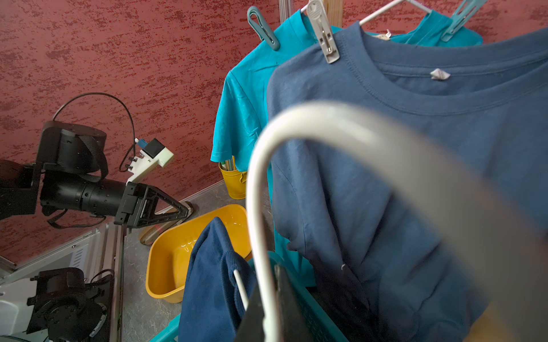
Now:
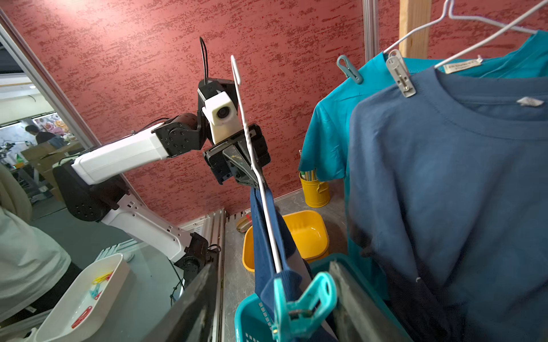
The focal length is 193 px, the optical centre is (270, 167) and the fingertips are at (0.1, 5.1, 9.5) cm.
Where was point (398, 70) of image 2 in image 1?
[320, 23]
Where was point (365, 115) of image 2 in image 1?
[284, 86]
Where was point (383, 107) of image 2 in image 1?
[304, 75]
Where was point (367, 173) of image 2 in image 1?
[290, 160]
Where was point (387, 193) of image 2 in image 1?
[312, 181]
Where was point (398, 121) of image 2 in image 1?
[321, 95]
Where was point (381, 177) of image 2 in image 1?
[305, 164]
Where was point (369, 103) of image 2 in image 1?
[288, 70]
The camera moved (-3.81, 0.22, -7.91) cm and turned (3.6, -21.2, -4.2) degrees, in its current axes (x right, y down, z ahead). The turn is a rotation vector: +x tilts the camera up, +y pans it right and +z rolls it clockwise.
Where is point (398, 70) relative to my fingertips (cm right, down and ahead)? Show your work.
Match in image 1: (320, 23)
Lens distortion: small
With the camera's turn undone = (320, 23) rotated by (-3.6, 21.2, 4.2) degrees = (416, 23)
Shift in y = 23 - 70 = -47 px
Pixels from centre = 23 - 167 = -144 px
Depth = (focal length * move down - pixels from centre * move ahead) / shift = (193 * 0.22 - (-144) * (-7.91)) / (-47) = (42.46 - 1139.04) / (-47) = -1096.58 / (-47) = 23.3 cm
Right of the camera: about 15.5 cm
Down from the camera: about -11.0 cm
From the fingertips = (right, down, depth) - fingertips = (15.5, -11.0, 23.3) - (0.1, 5.1, 9.5) = (15.4, -16.1, 13.8) cm
If I closed now, would that point be between the fingertips? no
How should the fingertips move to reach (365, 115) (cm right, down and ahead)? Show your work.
Match in image 1: (284, 86)
Lens distortion: small
With the camera's turn undone = (284, 86) rotated by (-3.6, 21.2, 4.2) degrees = (366, 96)
Shift in y = 96 - 115 = -19 px
Pixels from centre = 96 - 167 = -71 px
Depth = (focal length * move down - pixels from centre * move ahead) / shift = (193 * 0.22 - (-71) * (-7.91)) / (-19) = (42.46 - 561.61) / (-19) = -519.15 / (-19) = 27.3 cm
Right of the camera: about 13.6 cm
Down from the camera: about -6.9 cm
From the fingertips = (right, down, depth) - fingertips = (13.6, -6.9, 27.3) - (0.1, 5.1, 9.5) = (13.5, -12.0, 17.8) cm
If I closed now, would that point be between the fingertips? no
